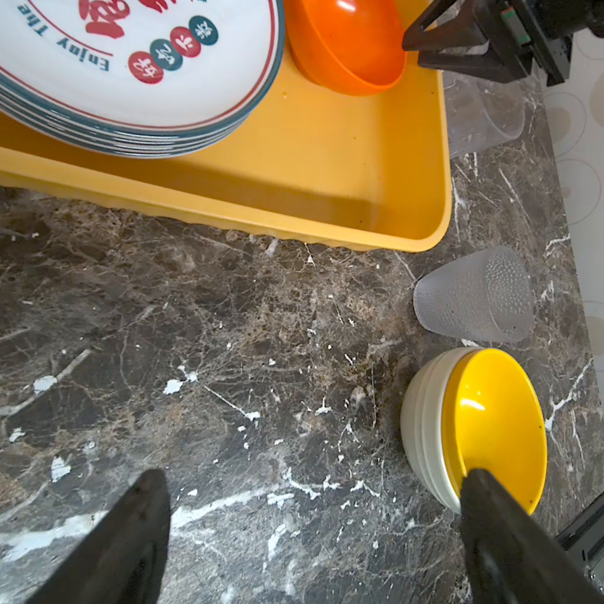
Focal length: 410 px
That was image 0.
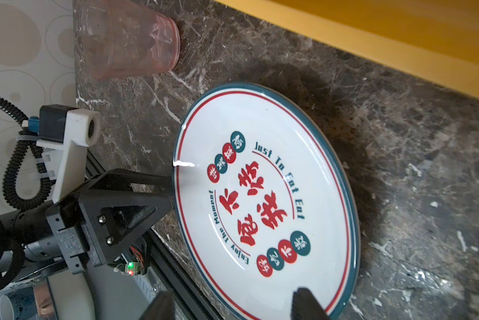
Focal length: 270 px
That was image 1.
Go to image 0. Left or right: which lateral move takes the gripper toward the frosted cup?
right
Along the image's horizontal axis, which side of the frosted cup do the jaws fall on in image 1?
right
